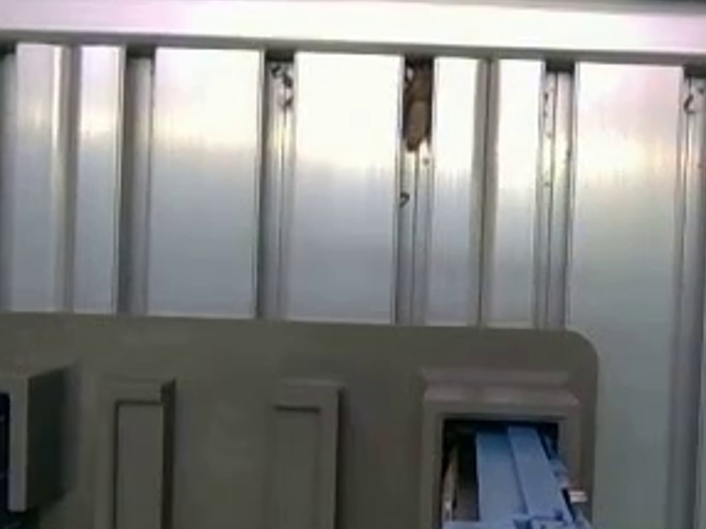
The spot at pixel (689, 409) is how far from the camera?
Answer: 27.3 cm
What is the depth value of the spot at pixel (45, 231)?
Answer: 29.3 cm
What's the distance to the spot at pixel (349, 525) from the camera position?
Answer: 27.2 cm
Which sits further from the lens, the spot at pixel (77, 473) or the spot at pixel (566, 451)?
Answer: the spot at pixel (77, 473)
